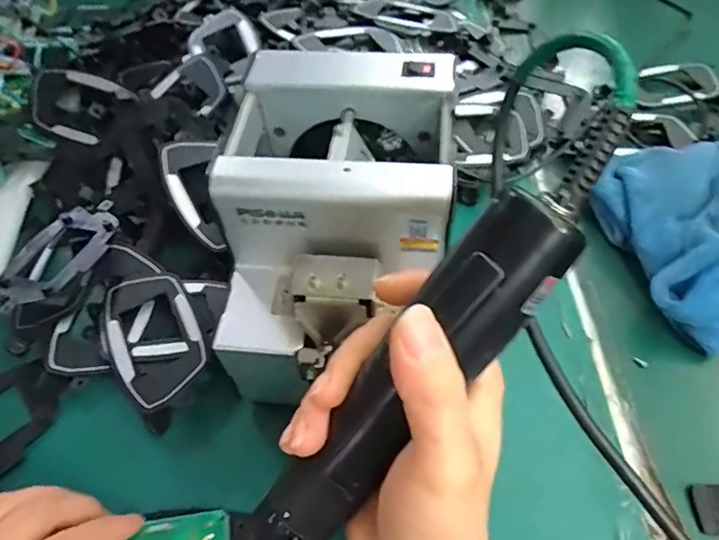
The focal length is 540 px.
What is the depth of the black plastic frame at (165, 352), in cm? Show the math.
Edge pixels: (119, 283), (167, 406)
Real size ~ 9.0 cm
Apparent size = sqrt((167 - 119)**2 + (406 - 283)**2) = 132 px
Depth = focal length * real size / apparent size = 540 * 9.0 / 132 = 36.8 cm
